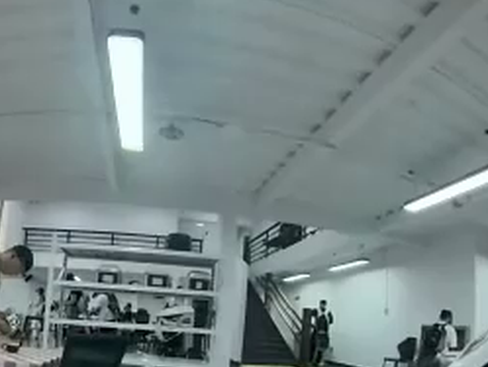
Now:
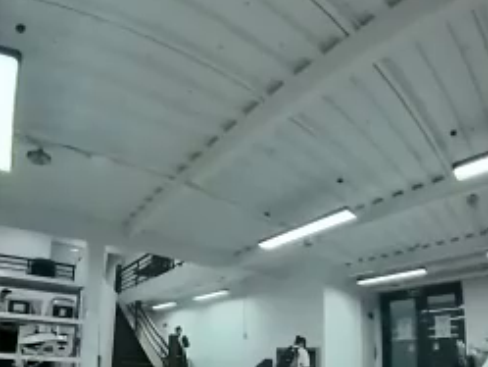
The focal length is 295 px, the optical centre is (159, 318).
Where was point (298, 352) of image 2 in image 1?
[445, 330]
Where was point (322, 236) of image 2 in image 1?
[472, 196]
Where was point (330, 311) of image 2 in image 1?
[481, 284]
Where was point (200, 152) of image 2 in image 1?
[335, 109]
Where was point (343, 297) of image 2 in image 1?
out of view
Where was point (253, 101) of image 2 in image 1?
[385, 49]
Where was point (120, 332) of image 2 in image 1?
[251, 305]
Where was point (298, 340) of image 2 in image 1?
[445, 316]
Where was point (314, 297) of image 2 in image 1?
[464, 267]
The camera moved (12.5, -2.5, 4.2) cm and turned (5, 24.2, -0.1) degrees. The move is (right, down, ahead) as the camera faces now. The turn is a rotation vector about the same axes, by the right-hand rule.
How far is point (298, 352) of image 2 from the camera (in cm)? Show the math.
Match in image 1: (445, 330)
Lens distortion: too large to triangulate
Depth ≈ 485.6 cm
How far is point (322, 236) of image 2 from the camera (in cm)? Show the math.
Match in image 1: (472, 196)
Lens distortion: too large to triangulate
Depth ≈ 402.9 cm
